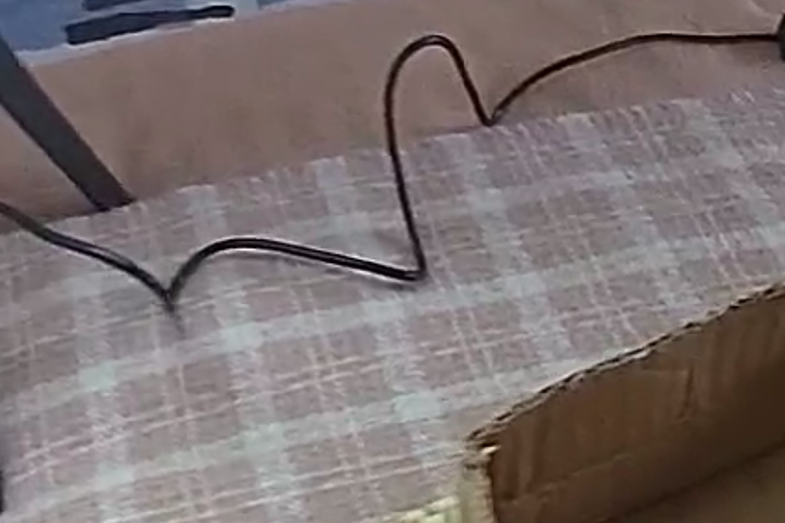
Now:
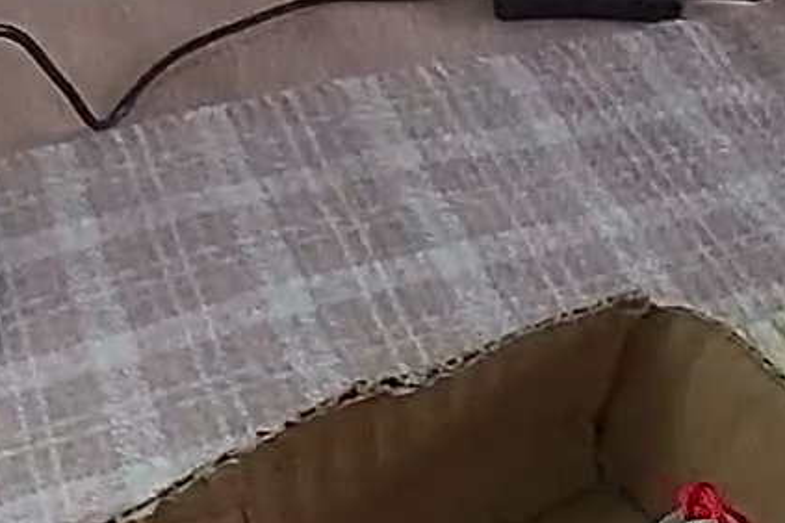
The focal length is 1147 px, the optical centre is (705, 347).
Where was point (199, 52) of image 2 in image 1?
[559, 73]
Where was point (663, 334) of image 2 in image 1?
out of view
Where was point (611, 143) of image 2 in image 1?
out of view
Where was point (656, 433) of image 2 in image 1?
out of view
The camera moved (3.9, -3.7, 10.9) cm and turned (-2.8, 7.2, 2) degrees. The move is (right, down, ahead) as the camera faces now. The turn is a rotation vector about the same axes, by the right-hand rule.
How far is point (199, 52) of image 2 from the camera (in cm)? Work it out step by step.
Match in image 1: (559, 73)
Lens distortion: too large to triangulate
Depth by eye: about 32.9 cm
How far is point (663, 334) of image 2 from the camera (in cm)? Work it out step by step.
Match in image 1: out of view, so can't triangulate
Depth by eye: about 22.7 cm
